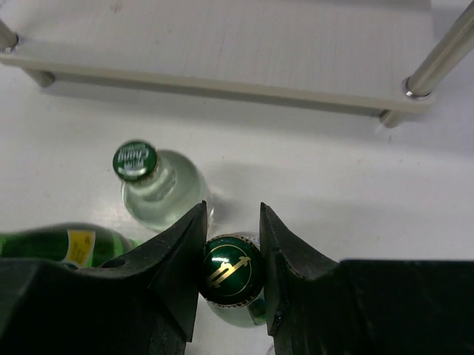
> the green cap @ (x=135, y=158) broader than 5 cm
no
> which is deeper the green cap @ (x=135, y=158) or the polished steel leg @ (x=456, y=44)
My answer is the polished steel leg.
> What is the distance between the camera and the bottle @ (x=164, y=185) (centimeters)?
Close to 19.1 cm.
